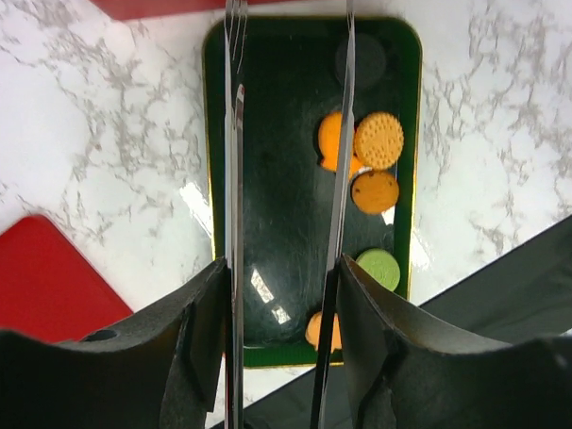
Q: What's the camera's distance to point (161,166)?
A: Roughly 13.2 inches.
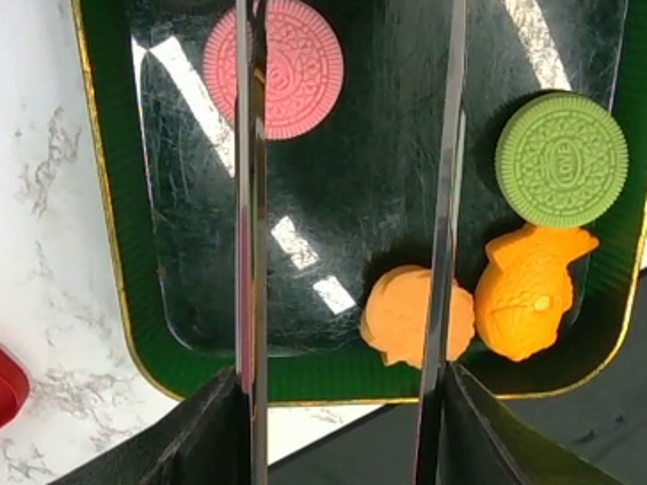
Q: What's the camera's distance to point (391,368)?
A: Roughly 10.5 inches.
